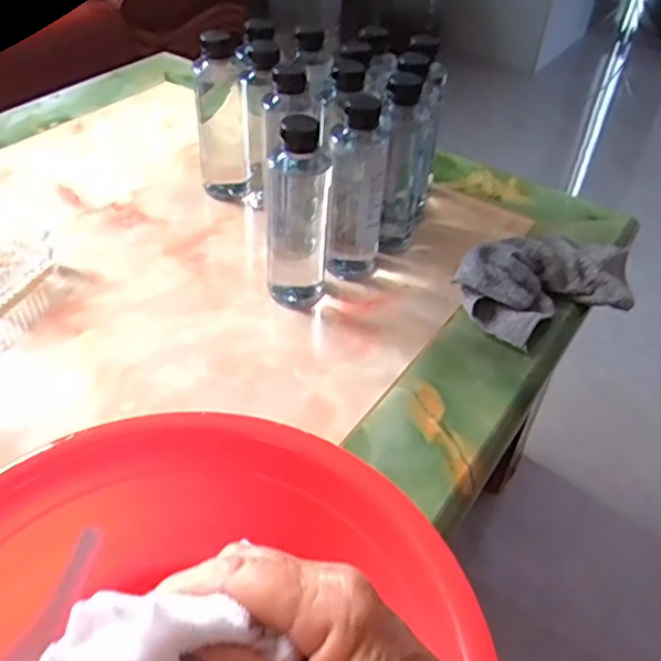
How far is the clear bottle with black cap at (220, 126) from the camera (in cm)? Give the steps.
Endpoints: (214, 29), (227, 200)
Physical span: about 18.4 cm
Span in pixels = sqrt((227 - 214)^2 + (200 - 29)^2) = 171 px
Focal length: about 660 px
Distance = focal length * physical span / span in pixels = 660 * 18.4 / 171 = 71.0 cm
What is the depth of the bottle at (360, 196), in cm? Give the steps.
Endpoints: (360, 91), (354, 280)
Physical span: about 17.9 cm
Span in pixels = sqrt((360 - 354)^2 + (280 - 91)^2) = 189 px
Distance = focal length * physical span / span in pixels = 660 * 17.9 / 189 = 62.5 cm
